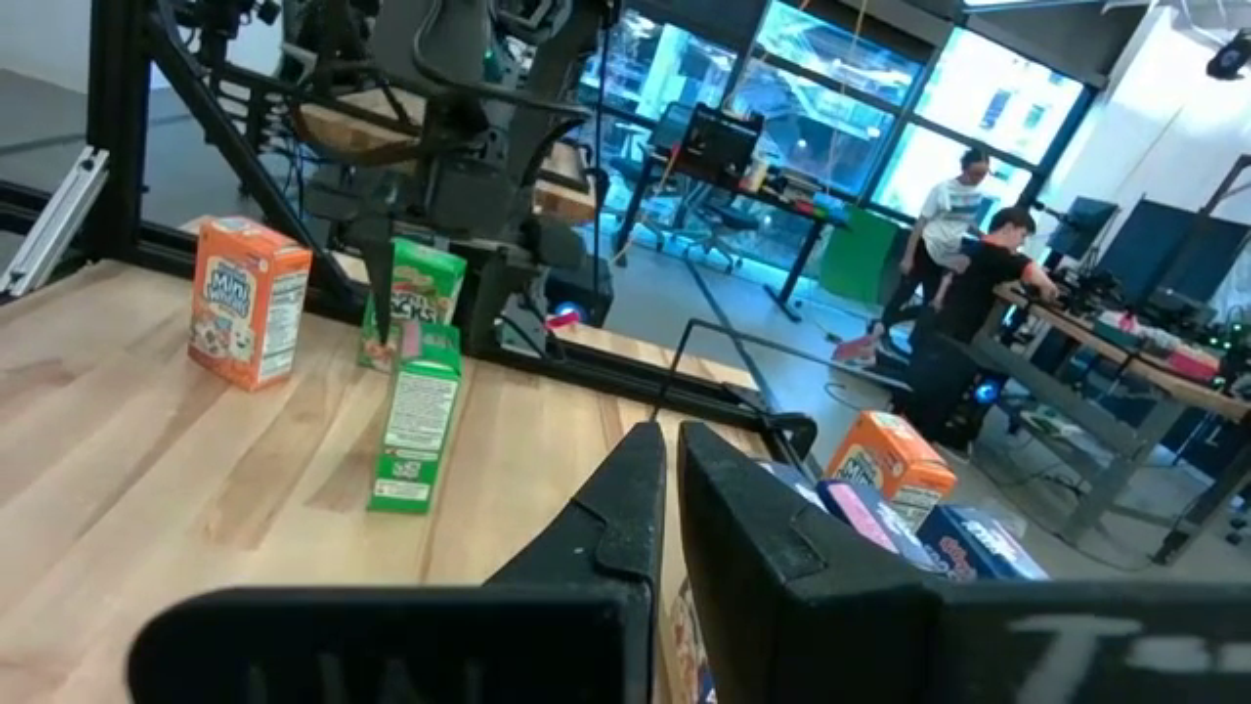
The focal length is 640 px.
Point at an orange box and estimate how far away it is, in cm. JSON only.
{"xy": [255, 263], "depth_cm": 48.6}
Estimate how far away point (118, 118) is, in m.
0.577
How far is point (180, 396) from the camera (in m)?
0.486
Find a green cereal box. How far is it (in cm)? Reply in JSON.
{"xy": [427, 270], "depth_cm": 57.7}
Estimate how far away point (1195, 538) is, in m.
2.802
